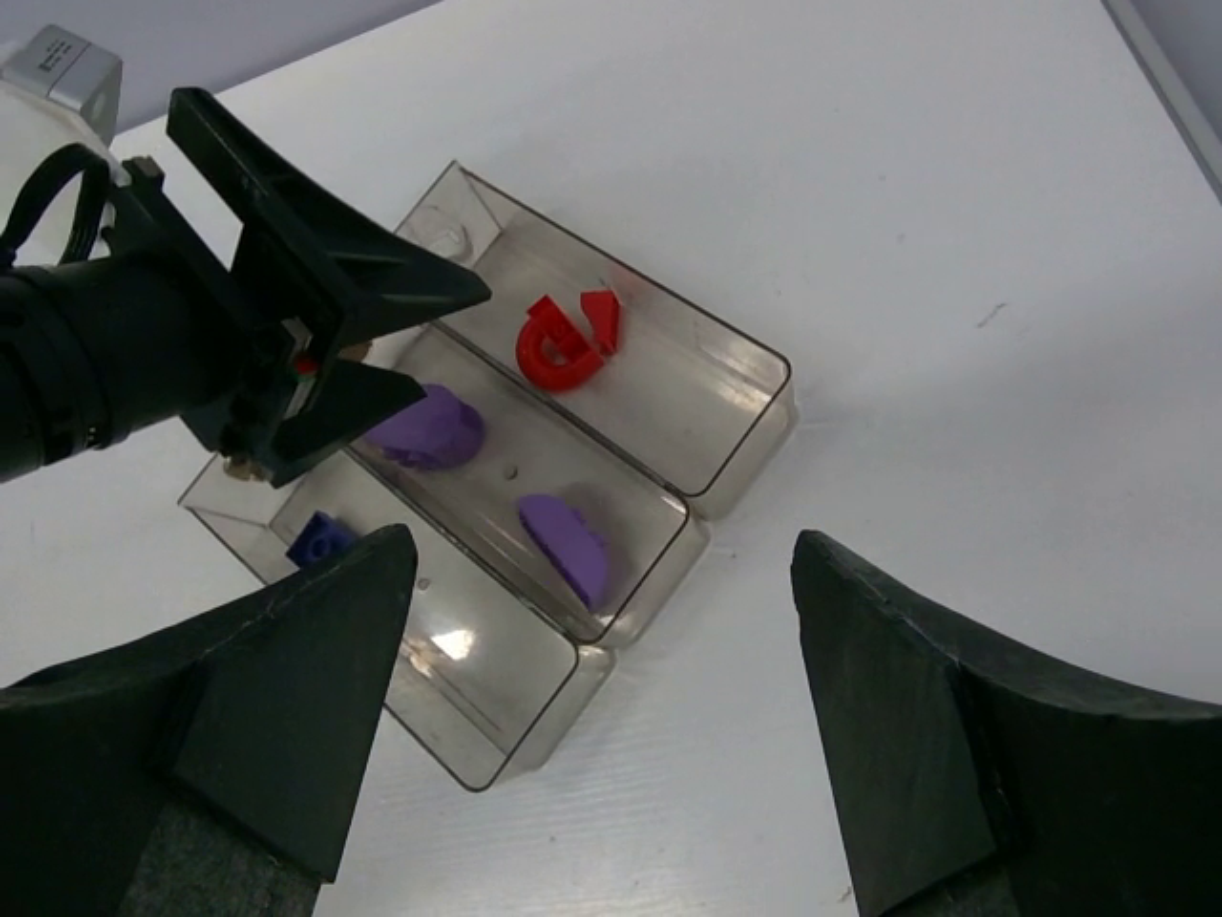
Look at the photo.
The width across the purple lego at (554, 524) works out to 2.3 cm.
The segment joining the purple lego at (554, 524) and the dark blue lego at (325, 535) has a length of 14.4 cm.
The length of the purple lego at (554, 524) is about 6.2 cm.
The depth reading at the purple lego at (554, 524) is 37.5 cm.
